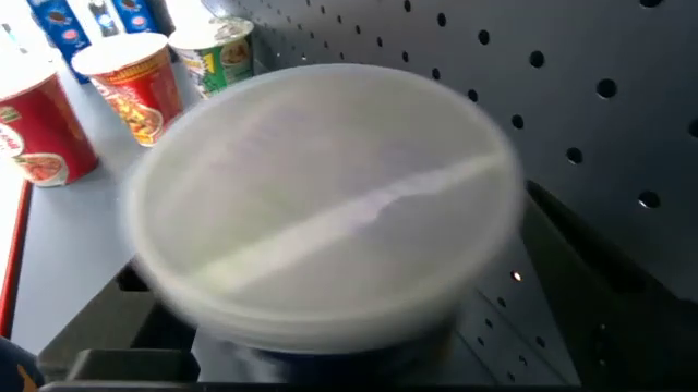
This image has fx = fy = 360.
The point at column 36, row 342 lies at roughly 270 mm from the camera.
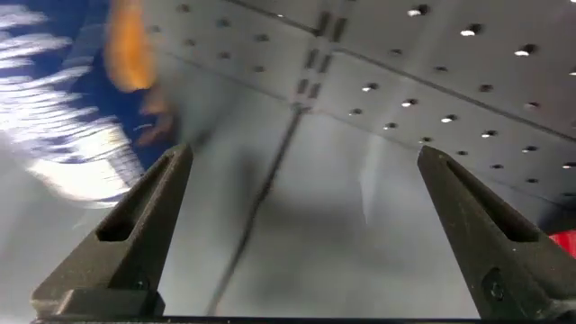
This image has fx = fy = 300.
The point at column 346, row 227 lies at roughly 164 mm from the camera.
